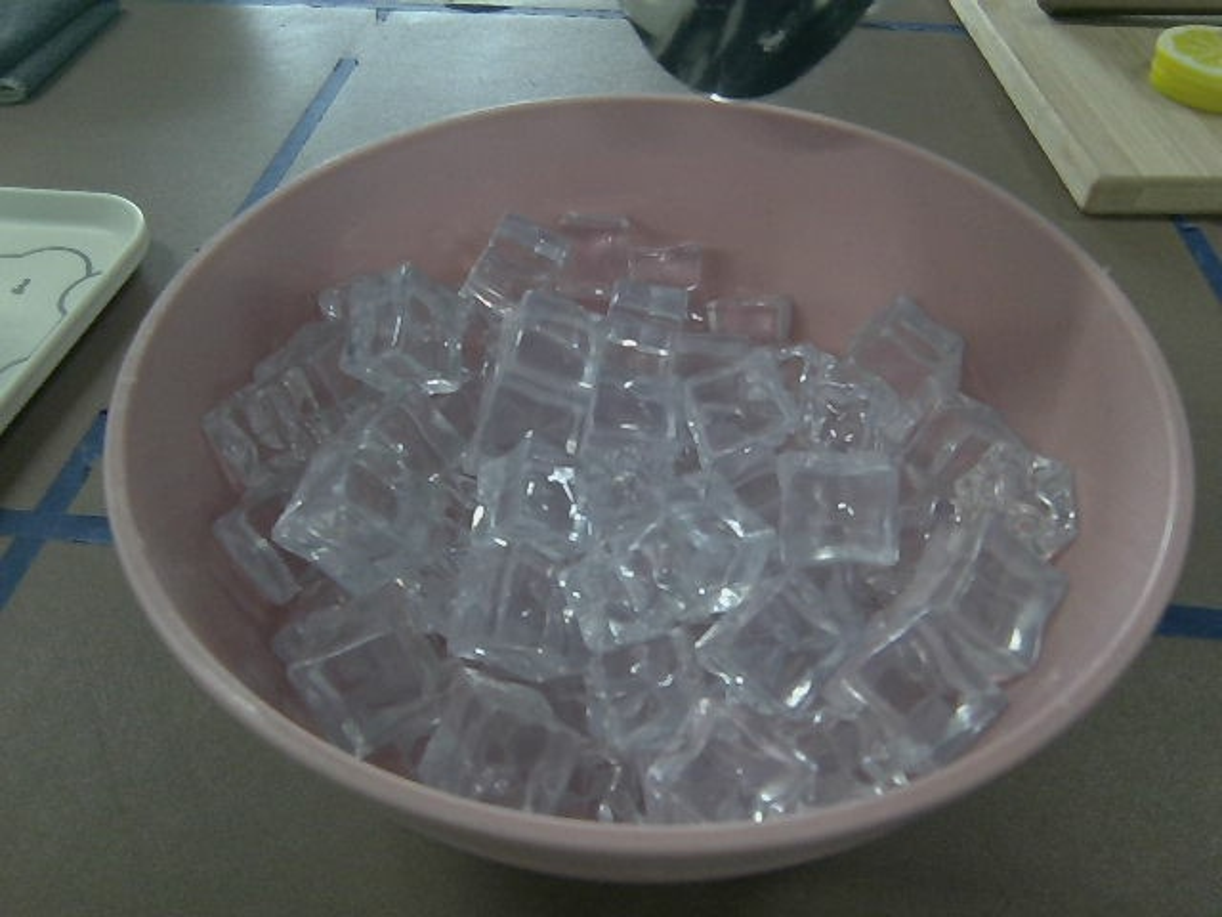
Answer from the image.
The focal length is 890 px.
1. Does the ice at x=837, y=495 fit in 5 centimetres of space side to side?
yes
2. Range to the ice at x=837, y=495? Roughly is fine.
roughly 19 centimetres
